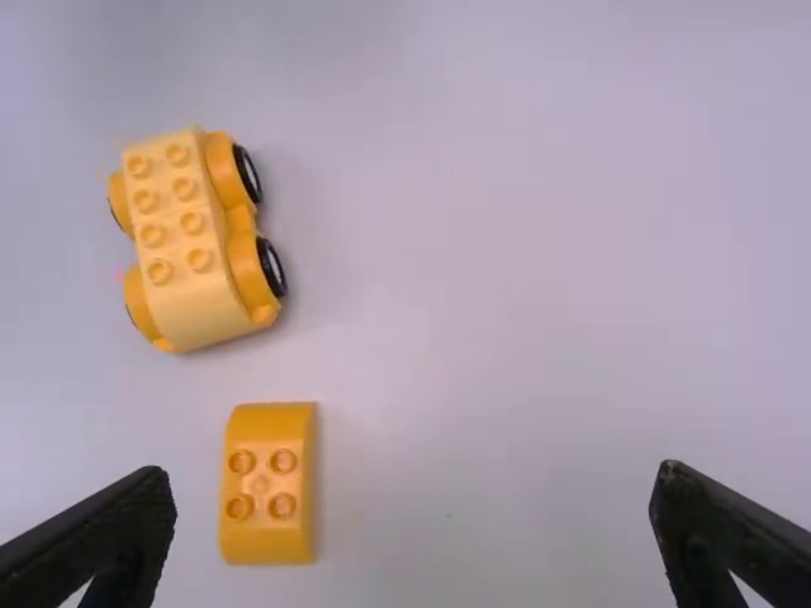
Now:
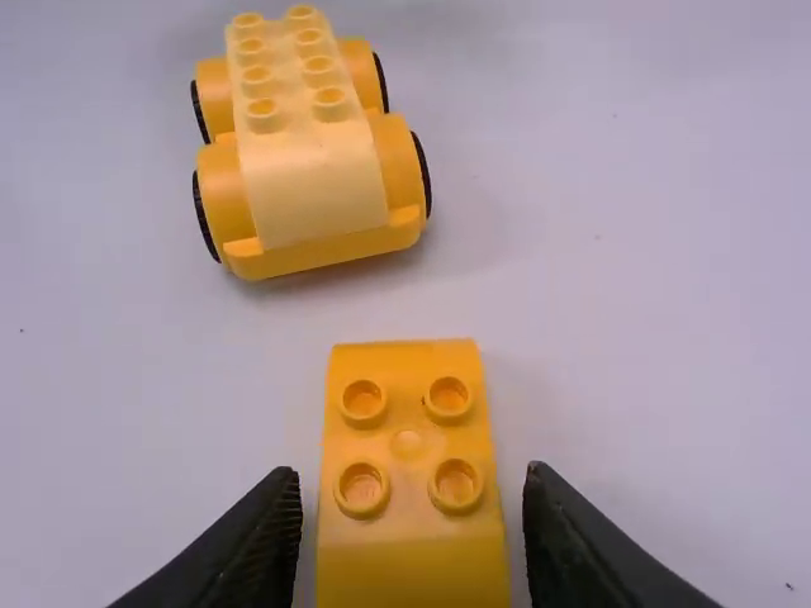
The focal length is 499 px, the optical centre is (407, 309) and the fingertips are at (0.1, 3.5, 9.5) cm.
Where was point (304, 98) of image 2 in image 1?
[182, 255]
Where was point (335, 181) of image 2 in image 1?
[208, 311]
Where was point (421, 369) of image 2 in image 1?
[272, 443]
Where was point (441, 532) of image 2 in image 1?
[273, 527]
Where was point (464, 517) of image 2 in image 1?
[284, 520]
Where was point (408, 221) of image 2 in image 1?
[265, 316]
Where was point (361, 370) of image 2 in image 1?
[240, 443]
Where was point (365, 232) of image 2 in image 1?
[237, 327]
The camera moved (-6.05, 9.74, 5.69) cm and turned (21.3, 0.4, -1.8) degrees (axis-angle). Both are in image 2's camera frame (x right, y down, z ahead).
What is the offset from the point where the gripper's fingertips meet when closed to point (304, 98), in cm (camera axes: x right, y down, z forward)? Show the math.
Match in image 1: (182, 255)
Lens distortion: small
Without the rotation = (182, 255) rotated by (-21.3, -0.4, 1.8) degrees = (170, 436)
Parallax in y = 436 - 98 = 338 px
Pixels from centre = 436 - 309 = 127 px
Depth = (focal length * move down - pixels from centre * move ahead) / parallax = (499 * 9.74 - 127 * 5.69) / 338 = (4860.26 - 722.63) / 338 = 4137.63 / 338 = 12.2 cm
Right of the camera = (x - centre x) * depth / focal length = (304 - 407) * 12.2 / 499 = -2.5 cm
Down from the camera = (y - centre y) * depth / focal length = (98 - 309) * 12.2 / 499 = -5.2 cm
From the fingertips = (right, down, depth) - fingertips = (-2.5, -5.2, 12.2) - (0.1, 3.5, 9.5) = (-2.6, -8.7, 2.7) cm
Between the fingers? no
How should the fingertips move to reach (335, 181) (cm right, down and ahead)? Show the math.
Match in image 1: (208, 311)
Lens distortion: small
Without the rotation = (208, 311) rotated by (-21.3, -0.4, 1.8) degrees = (186, 499)
Parallax in y = 499 - 181 = 318 px
Pixels from centre = 499 - 309 = 190 px
Depth = (focal length * move down - pixels from centre * move ahead) / parallax = (499 * 9.74 - 190 * 5.69) / 318 = (4860.26 - 1081.1) / 318 = 3779.16 / 318 = 11.9 cm
Right of the camera = (x - centre x) * depth / focal length = (335 - 407) * 11.9 / 499 = -1.7 cm
Down from the camera = (y - centre y) * depth / focal length = (181 - 309) * 11.9 / 499 = -3.1 cm
From the fingertips = (right, down, depth) - fingertips = (-1.7, -3.1, 11.9) - (0.1, 3.5, 9.5) = (-1.8, -6.6, 2.4) cm
Between the fingers? no
